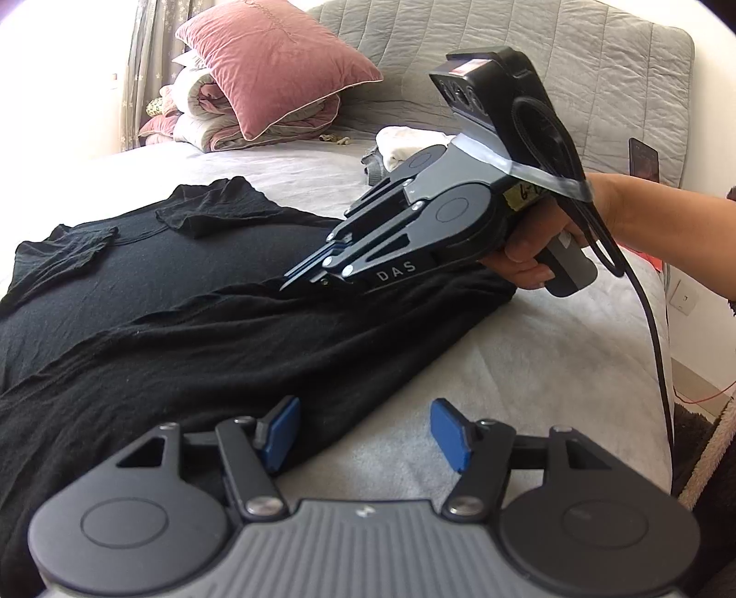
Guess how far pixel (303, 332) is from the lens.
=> Around 19.2 cm.
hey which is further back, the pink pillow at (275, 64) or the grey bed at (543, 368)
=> The pink pillow.
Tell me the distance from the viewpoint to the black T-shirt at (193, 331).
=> Around 17.7 cm.
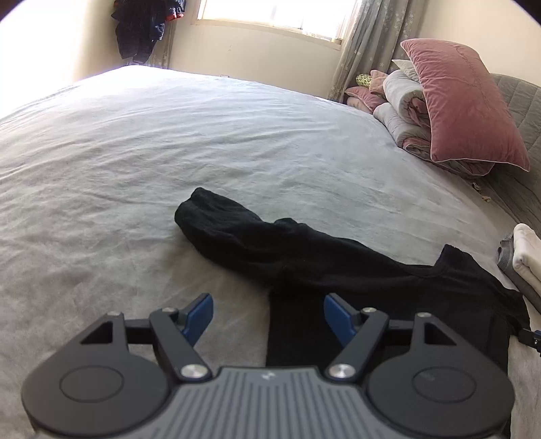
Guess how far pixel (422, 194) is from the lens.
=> Around 50.1 cm.
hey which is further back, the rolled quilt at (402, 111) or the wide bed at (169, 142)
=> The rolled quilt.
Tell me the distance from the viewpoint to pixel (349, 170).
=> Around 47.9 cm.
